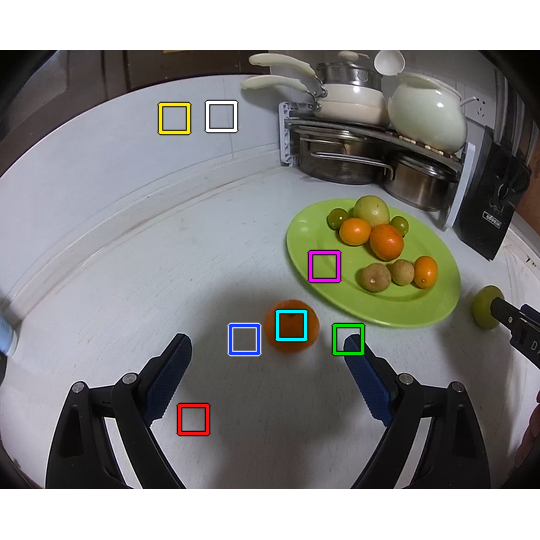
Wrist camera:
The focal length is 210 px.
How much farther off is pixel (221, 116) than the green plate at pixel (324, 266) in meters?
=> 0.111 m.
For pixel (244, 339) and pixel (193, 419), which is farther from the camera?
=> Pixel (244, 339).
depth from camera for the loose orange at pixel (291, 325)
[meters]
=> 0.135 m.
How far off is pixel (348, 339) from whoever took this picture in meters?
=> 0.102 m.
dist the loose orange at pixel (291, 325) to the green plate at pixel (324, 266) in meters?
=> 0.086 m.
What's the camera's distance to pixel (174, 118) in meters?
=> 0.258 m.
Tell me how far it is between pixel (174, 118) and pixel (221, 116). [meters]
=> 0.098 m.
